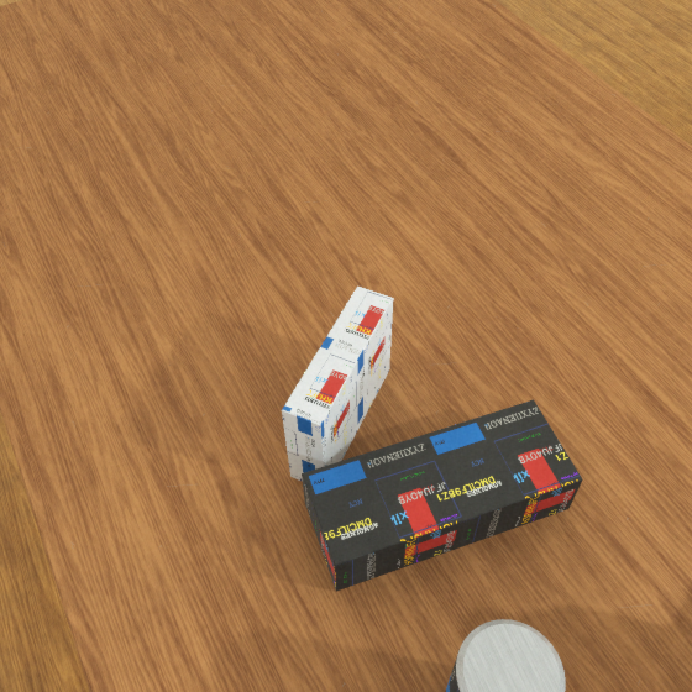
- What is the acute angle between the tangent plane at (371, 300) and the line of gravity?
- 90°
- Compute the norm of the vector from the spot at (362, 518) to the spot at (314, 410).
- 0.092 metres
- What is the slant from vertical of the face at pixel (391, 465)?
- 90°
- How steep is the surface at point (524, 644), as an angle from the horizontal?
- 0°
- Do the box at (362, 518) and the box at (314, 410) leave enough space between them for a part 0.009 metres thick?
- No
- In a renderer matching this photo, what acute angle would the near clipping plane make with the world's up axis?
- 52°
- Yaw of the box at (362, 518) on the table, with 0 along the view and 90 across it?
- 71°
